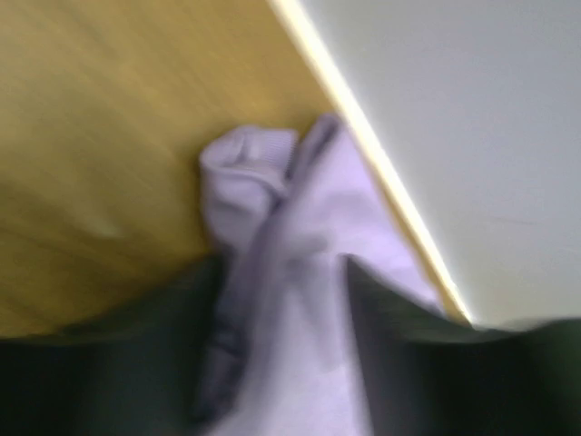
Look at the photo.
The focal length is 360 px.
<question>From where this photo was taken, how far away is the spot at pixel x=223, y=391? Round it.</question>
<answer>Approximately 5 in.</answer>
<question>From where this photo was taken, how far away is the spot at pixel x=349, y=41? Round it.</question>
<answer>Approximately 7 in.</answer>
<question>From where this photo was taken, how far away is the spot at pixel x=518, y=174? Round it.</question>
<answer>Approximately 7 in.</answer>
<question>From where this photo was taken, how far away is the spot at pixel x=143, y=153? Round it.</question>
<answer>Approximately 5 in.</answer>
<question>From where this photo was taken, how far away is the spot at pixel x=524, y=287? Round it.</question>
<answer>Approximately 10 in.</answer>
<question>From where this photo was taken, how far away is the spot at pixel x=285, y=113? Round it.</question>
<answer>Approximately 6 in.</answer>
